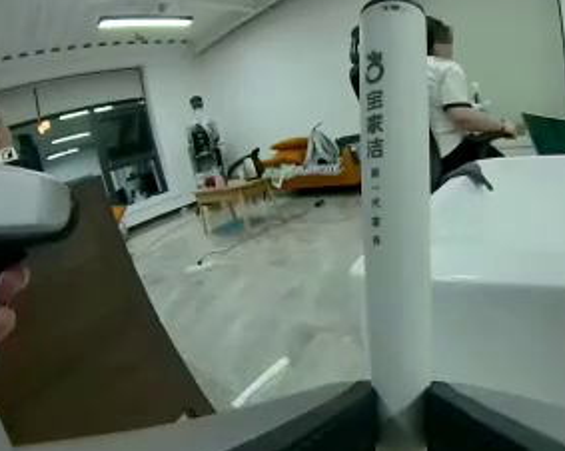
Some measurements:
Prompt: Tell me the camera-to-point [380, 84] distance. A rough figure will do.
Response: 9 cm

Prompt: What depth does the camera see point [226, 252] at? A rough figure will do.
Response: 245 cm

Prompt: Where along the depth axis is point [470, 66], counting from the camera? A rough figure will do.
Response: 242 cm

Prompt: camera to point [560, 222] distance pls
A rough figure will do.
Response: 48 cm

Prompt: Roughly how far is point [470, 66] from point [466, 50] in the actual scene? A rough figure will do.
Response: 18 cm

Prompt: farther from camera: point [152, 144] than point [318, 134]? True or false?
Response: true

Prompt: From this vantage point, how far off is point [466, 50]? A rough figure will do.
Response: 240 cm

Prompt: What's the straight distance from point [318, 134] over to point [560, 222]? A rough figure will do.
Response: 307 cm

